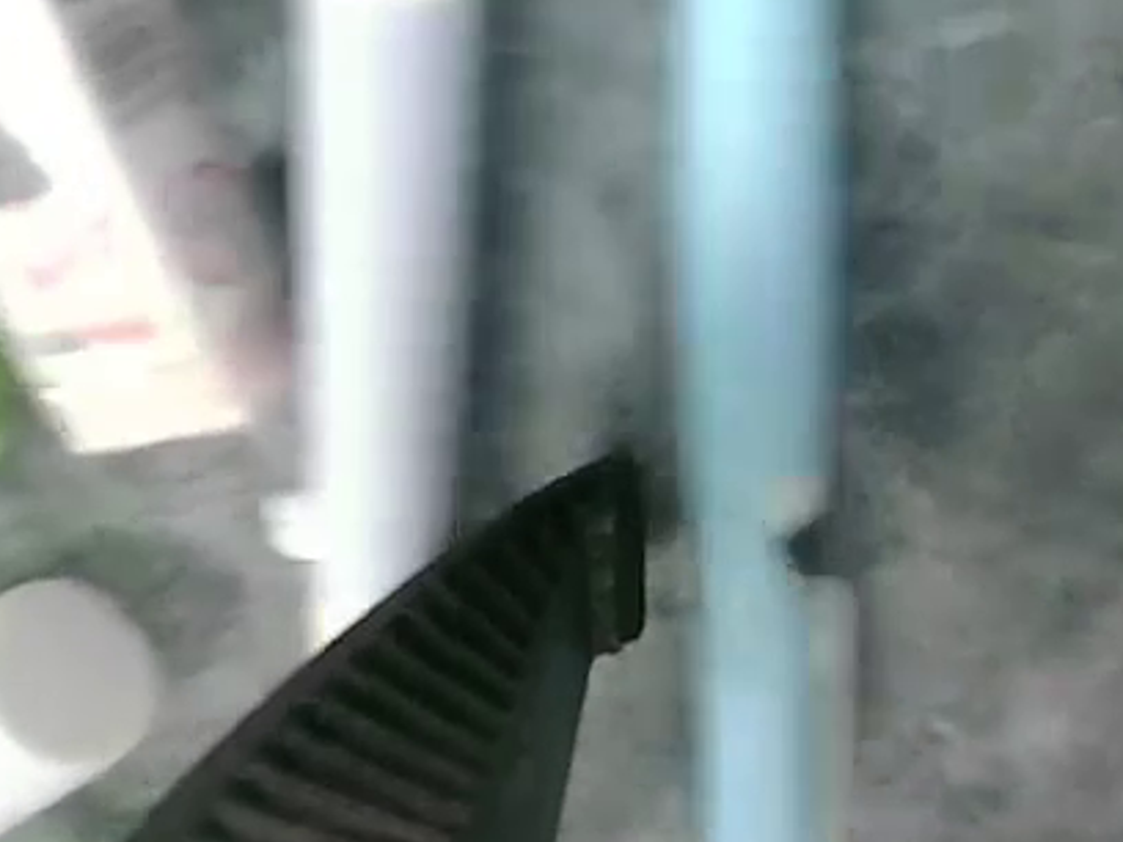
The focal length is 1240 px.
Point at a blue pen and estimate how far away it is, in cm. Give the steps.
Location: (750, 191)
Edge pixels: (675, 299), (840, 299)
Apparent size = 840 - 675 = 165 px
Physical size ~ 1.4 cm
Distance from the camera = focal length * physical size / apparent size = 1240 * 1.4 / 165 = 10.5 cm
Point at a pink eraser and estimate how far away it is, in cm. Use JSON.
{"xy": [6, 163], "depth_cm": 9.2}
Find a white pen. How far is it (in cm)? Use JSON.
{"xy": [383, 136], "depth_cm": 9.9}
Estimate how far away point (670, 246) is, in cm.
10.7
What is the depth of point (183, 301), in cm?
9.8
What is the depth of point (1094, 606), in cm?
11.7
